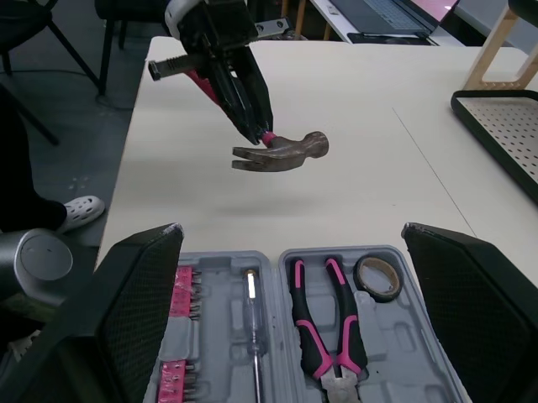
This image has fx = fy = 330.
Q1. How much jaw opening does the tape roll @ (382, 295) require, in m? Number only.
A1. 0.043

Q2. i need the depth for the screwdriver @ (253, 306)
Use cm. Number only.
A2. 26.8

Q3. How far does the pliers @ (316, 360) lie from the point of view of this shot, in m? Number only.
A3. 0.238

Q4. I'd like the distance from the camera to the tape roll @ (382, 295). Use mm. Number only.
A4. 282

